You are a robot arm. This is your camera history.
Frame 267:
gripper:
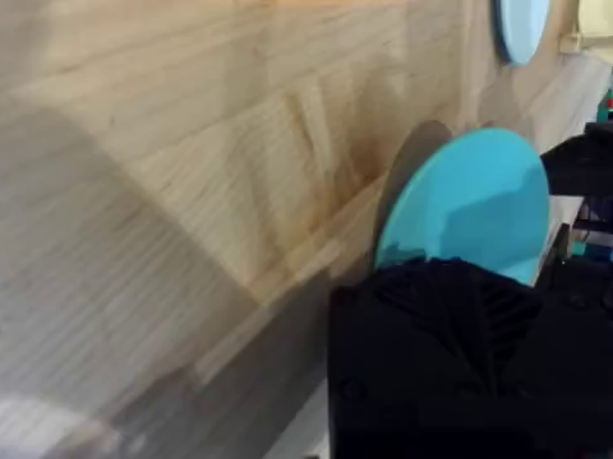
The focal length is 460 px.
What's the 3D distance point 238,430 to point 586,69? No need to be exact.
26 in

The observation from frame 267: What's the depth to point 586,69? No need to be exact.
23 in

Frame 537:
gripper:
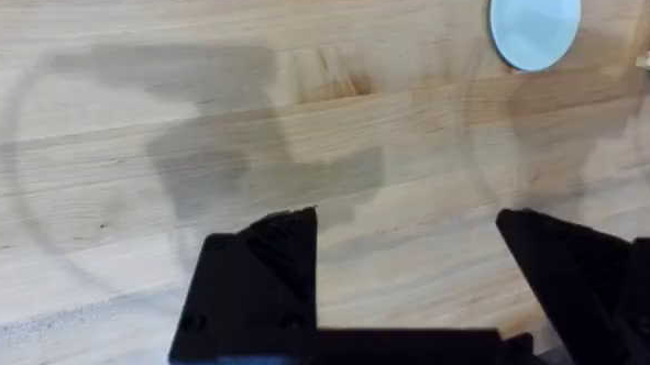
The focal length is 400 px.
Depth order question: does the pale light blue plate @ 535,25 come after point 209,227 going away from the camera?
yep

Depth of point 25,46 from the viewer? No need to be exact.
11 in

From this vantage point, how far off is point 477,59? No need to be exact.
16 in

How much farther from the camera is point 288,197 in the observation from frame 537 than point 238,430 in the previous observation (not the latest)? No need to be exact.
9 in

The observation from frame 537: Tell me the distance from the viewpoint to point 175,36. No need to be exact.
12 in

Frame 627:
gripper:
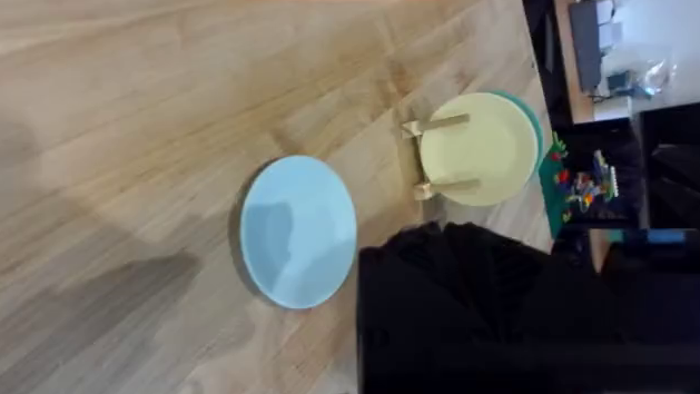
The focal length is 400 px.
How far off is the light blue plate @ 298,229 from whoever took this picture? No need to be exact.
12 in

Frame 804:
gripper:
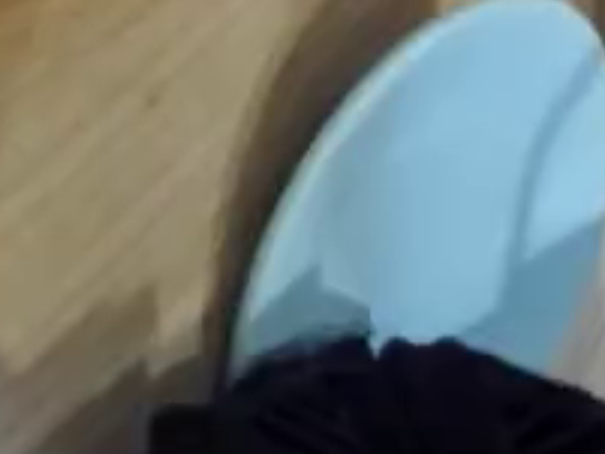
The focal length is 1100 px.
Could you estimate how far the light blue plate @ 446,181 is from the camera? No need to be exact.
8 in

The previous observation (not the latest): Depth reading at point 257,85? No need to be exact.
12 in

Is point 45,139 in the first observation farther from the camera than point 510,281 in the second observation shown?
nope

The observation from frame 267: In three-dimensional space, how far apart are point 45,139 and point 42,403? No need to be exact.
2 in

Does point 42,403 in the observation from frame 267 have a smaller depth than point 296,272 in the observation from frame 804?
yep

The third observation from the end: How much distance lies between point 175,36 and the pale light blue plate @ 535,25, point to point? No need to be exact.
14 in

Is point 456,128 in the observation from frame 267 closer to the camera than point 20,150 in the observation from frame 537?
yep

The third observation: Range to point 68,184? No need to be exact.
8 in

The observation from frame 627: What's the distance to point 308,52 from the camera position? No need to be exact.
13 in

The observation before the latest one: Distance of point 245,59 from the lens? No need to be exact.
11 in

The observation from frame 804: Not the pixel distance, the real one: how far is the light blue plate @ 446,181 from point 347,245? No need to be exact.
1 in

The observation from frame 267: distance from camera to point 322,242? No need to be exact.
6 in

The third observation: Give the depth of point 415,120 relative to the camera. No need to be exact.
17 in

